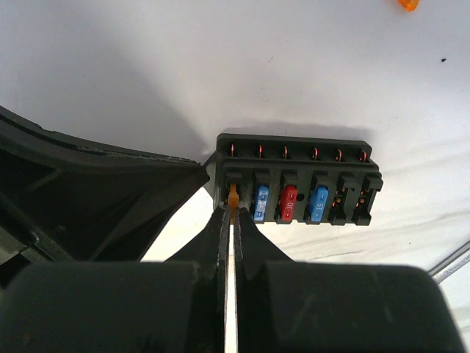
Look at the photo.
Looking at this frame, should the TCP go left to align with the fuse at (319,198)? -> no
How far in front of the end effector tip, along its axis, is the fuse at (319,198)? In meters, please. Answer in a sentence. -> Measured along the approach axis, the fingertips are short of the fuse at (319,198) by 0.007 m.
